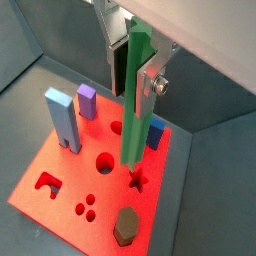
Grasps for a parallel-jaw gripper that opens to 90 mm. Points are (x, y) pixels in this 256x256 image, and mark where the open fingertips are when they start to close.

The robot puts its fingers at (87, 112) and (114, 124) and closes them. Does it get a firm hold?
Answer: No

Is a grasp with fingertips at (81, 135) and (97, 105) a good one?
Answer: No

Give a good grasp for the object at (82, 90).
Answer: [[76, 101], [97, 112]]

